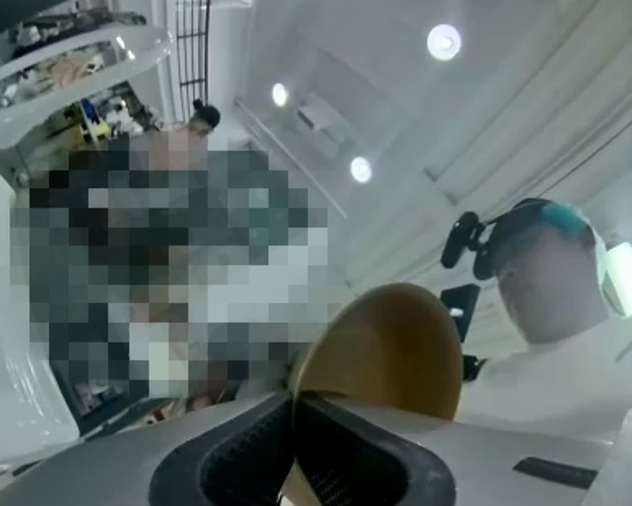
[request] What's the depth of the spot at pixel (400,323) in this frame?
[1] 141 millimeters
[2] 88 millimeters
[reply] 1
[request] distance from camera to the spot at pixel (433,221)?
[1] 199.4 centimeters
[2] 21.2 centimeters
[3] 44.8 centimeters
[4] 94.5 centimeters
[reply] 1
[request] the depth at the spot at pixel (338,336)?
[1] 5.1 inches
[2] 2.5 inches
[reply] 1
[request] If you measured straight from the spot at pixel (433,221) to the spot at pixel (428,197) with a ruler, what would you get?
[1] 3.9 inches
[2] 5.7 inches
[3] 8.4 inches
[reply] 3
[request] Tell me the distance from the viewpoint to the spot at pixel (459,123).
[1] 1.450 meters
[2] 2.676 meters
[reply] 1
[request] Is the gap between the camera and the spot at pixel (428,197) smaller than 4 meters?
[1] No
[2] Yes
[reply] 2
